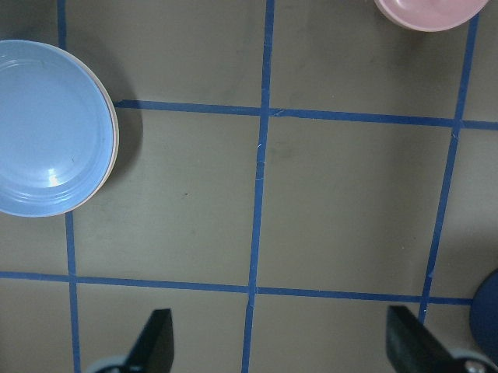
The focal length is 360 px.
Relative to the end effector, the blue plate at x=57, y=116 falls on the left.
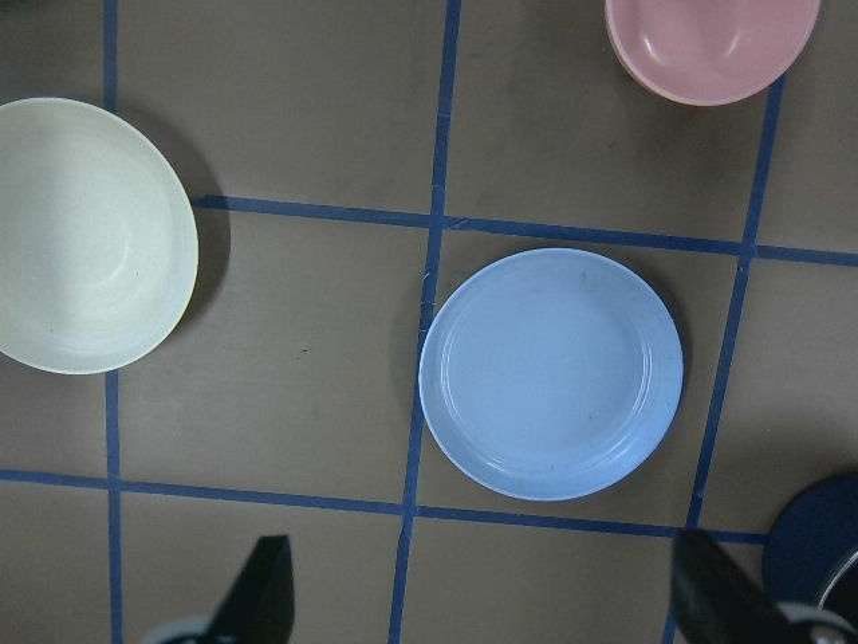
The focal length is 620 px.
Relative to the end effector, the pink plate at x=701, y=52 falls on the right.
